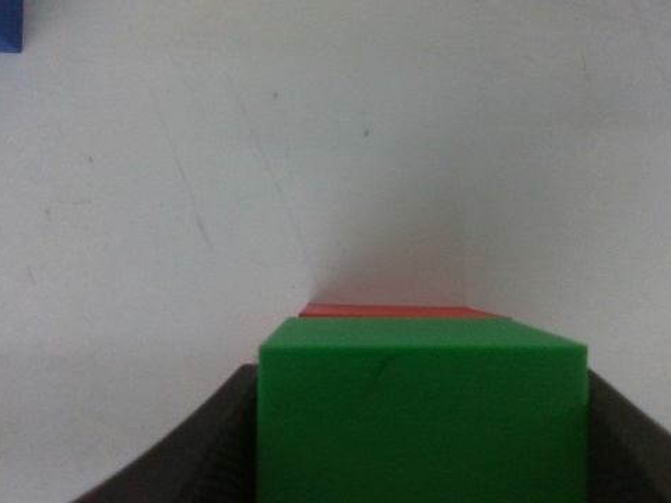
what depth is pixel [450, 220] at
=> 0.194 meters
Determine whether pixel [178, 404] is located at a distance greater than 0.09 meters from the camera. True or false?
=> true
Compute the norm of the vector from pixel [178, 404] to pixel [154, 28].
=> 0.112 meters
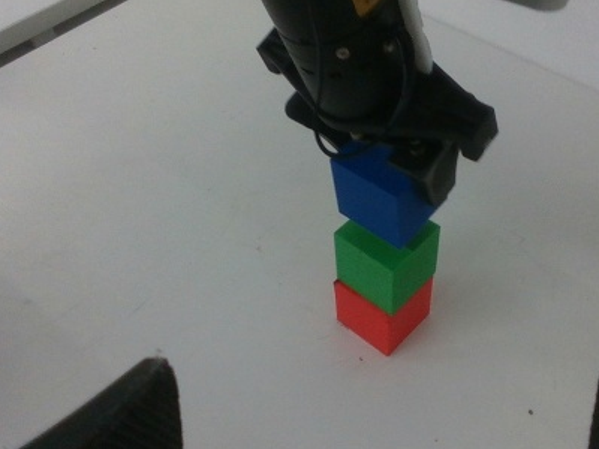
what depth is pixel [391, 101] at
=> 0.319 meters
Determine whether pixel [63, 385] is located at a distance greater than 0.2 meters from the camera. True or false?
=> true
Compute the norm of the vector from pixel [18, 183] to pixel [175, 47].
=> 0.223 meters
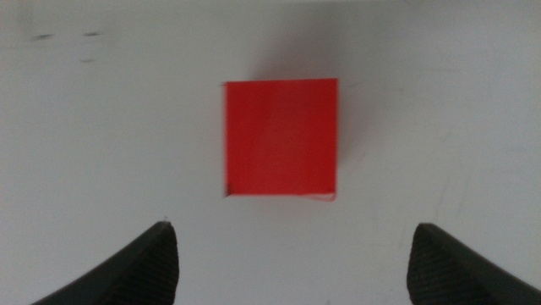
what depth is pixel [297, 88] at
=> 0.165 meters
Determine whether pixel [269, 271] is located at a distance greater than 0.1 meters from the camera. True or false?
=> true
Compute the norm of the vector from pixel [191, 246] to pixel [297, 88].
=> 0.123 meters
